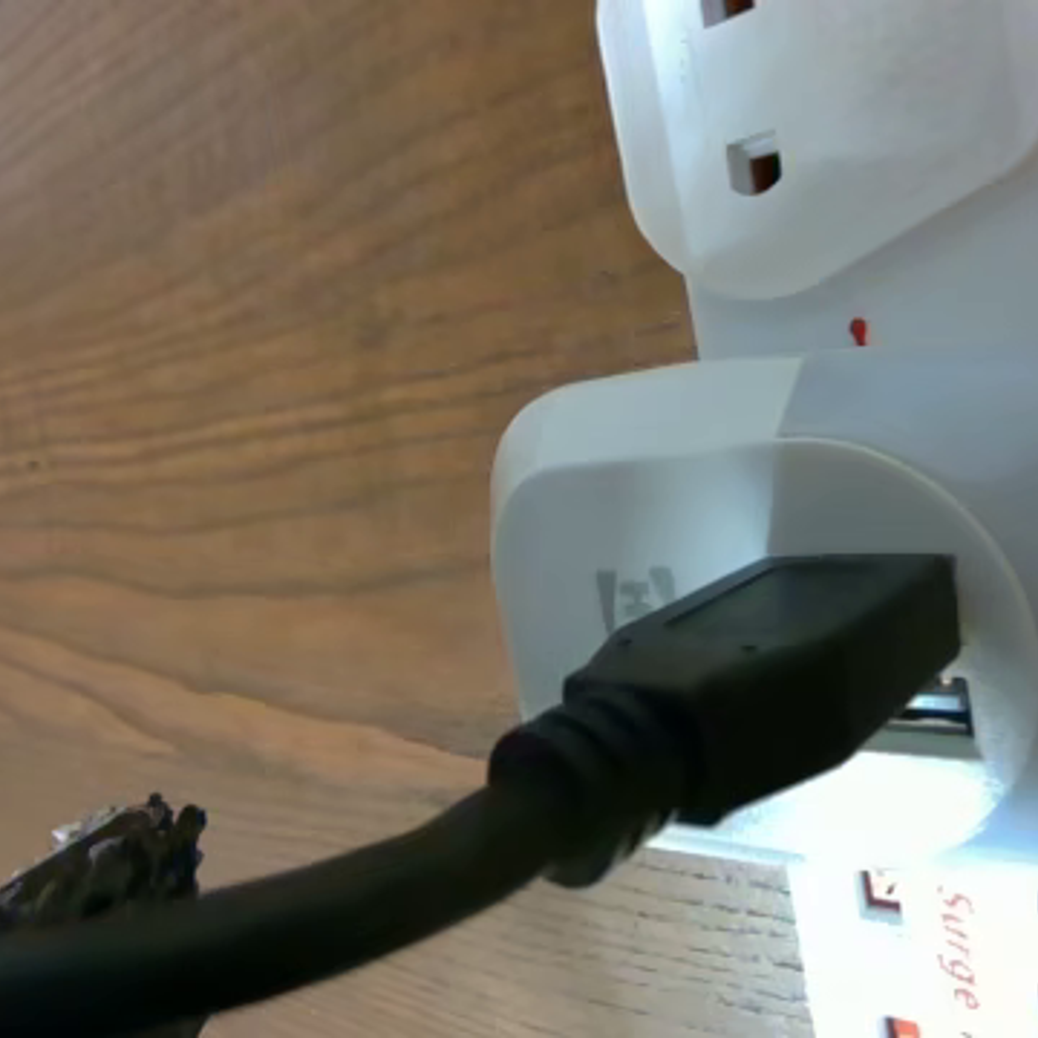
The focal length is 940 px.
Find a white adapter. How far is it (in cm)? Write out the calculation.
Position in the image: (823, 116)
Edge pixels: (621, 149), (1030, 149)
Span in the image = 1030 - 621 = 409 px
Real span: about 4.4 cm
Distance = focal length * real span / span in the image = 940 * 4.4 / 409 = 10.1 cm
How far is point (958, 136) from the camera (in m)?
0.091
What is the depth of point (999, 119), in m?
0.089
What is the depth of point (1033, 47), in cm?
8.6
